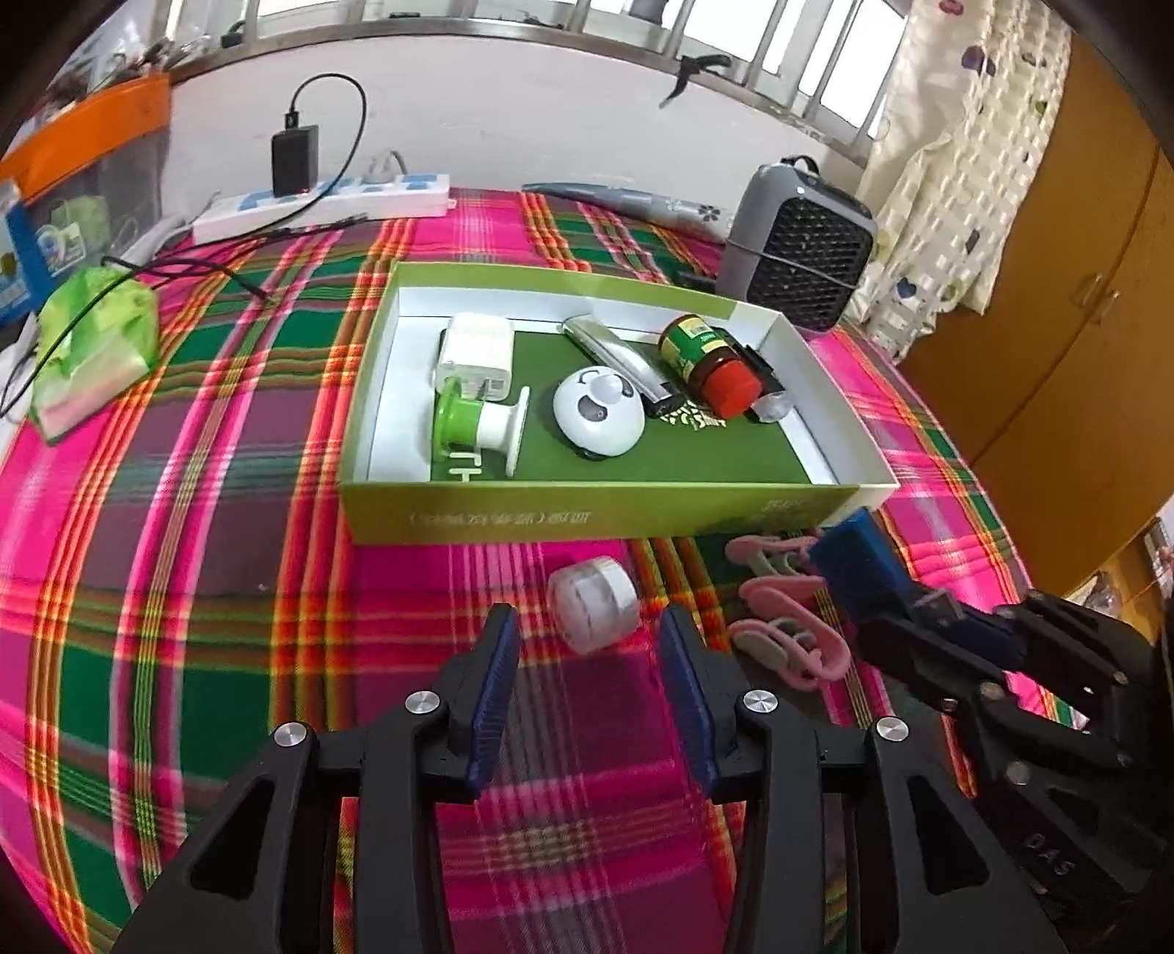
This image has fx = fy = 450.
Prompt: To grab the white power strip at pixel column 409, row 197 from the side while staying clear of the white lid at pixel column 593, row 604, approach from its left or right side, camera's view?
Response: left

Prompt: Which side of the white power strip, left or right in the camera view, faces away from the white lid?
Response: left

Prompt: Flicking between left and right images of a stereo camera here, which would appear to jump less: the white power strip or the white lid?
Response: the white power strip

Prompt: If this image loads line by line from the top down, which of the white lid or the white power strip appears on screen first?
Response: the white power strip

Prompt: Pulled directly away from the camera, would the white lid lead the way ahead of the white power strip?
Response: no

